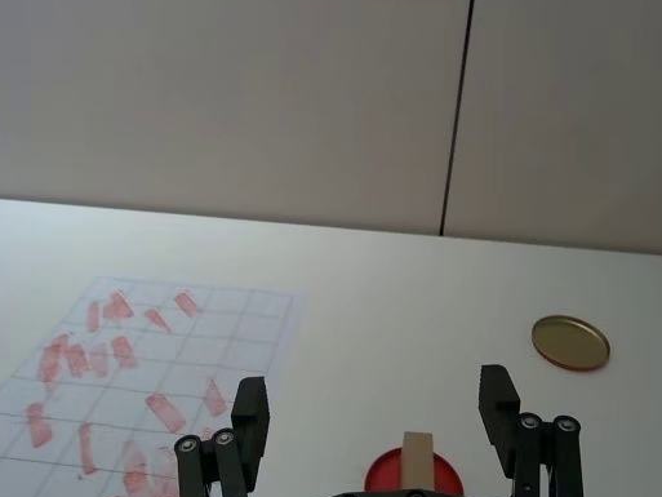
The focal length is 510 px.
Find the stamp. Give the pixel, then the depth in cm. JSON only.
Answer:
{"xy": [418, 455], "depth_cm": 30.6}

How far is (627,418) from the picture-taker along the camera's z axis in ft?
1.225

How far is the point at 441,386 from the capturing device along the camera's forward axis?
1.315 ft

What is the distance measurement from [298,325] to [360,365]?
0.235ft

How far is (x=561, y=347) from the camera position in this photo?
0.430m

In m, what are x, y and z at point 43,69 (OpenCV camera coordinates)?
(-0.298, -0.186, 0.543)

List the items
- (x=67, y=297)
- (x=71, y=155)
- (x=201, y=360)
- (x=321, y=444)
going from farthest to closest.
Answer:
(x=71, y=155), (x=67, y=297), (x=201, y=360), (x=321, y=444)

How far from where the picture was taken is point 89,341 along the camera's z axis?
0.443 metres

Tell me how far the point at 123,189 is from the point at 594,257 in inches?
21.56

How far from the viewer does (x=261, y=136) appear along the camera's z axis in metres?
0.551

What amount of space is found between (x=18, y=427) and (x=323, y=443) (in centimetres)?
21.9

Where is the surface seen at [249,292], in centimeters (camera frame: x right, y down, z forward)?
(-7.8, 4.2, 49.5)

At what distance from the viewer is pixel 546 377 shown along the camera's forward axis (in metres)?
0.408

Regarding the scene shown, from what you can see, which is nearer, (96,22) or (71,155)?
(96,22)

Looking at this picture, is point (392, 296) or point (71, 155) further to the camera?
point (71, 155)

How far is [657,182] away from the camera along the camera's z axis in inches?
20.31

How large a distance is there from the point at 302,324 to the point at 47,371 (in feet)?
0.686

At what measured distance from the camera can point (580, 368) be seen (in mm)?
410
